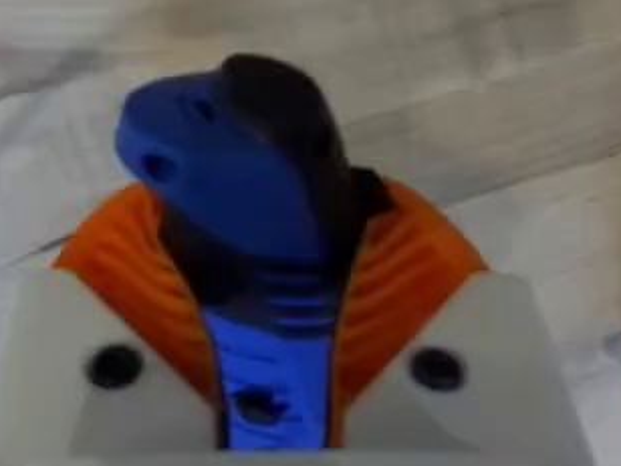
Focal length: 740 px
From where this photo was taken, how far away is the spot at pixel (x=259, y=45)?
roughly 32.7 cm

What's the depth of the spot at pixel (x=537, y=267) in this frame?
roughly 36.0 cm

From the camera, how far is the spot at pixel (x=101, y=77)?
roughly 31.3 cm

